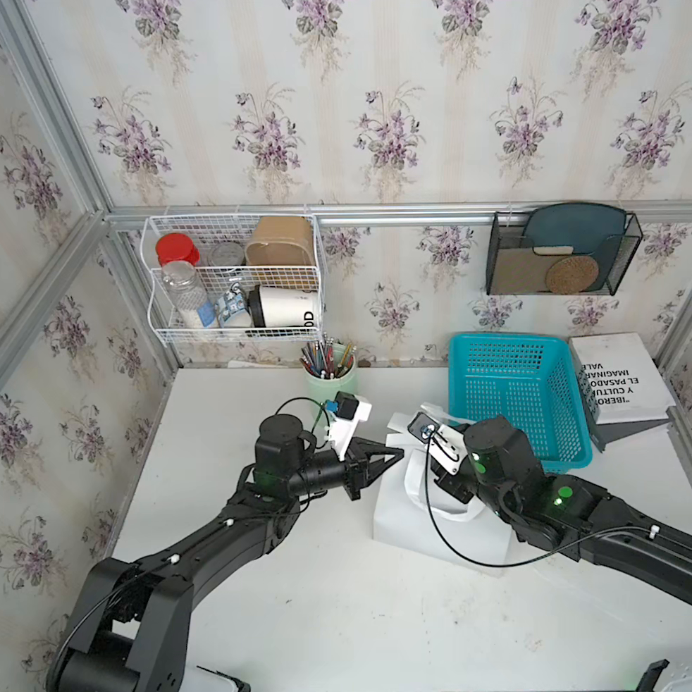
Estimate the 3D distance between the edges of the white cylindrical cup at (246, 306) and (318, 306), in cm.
12.8
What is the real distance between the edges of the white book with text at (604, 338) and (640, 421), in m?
0.206
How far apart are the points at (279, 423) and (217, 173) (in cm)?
54.8
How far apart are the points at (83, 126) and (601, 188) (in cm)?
91.5
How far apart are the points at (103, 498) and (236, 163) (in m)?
0.672
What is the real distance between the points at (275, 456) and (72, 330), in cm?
52.8
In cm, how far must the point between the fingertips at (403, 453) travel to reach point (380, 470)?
4.5
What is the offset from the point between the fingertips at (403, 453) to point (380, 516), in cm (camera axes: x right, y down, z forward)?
-3.8, 11.0, 6.4
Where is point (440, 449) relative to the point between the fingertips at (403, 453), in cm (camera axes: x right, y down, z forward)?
4.6, -1.8, -16.5
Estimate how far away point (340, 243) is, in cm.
104.9
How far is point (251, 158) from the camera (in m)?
0.916
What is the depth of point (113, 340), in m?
1.032
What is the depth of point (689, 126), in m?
0.878
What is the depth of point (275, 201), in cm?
97.8
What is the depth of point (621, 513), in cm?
52.8
